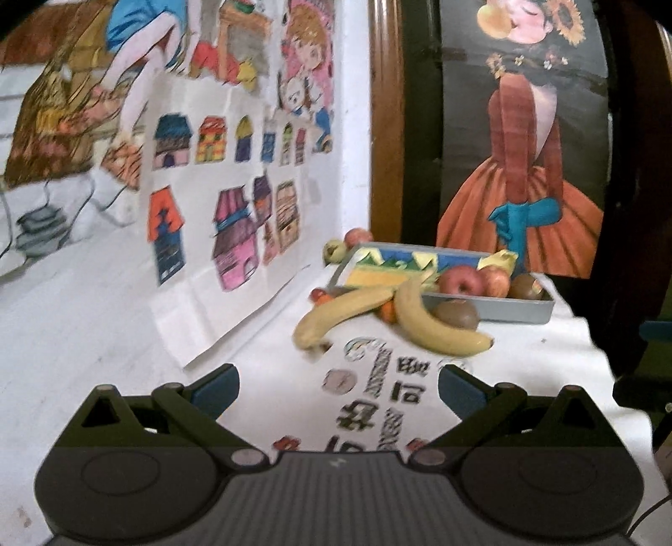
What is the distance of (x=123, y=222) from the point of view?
0.626 ft

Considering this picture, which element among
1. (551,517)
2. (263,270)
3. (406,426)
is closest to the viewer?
(551,517)

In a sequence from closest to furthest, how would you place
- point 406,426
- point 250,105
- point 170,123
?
point 170,123 → point 406,426 → point 250,105

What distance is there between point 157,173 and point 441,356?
1.167 ft

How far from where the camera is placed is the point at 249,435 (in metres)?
0.243

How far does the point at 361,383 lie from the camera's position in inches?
12.40

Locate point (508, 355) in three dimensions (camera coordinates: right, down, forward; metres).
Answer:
(0.218, 0.081, 0.352)

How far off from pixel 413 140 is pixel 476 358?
72.7 cm

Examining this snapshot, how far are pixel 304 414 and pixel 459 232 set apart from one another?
82.3cm

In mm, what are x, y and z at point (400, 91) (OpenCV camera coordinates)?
(144, -468, 609)

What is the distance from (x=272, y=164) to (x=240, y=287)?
0.176 metres

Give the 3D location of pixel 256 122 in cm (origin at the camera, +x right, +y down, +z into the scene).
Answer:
(-9.6, -20.0, 32.0)

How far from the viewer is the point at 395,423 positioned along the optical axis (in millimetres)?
261

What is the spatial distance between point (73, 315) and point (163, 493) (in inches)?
7.47

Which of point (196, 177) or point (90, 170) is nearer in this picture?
point (90, 170)

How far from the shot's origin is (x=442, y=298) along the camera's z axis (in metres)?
0.426

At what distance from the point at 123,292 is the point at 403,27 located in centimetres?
97.3

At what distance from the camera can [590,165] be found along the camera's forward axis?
2.306 ft

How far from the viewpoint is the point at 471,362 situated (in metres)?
0.342

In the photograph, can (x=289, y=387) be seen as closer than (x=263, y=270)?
Yes

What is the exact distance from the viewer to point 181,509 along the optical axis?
0.038 m

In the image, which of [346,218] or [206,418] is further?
[346,218]

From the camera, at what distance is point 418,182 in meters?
0.887
